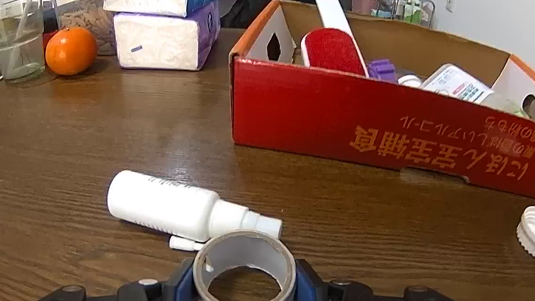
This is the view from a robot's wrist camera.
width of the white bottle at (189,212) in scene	27 millimeters
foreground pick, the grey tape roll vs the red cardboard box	the grey tape roll
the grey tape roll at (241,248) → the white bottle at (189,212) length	36 millimeters
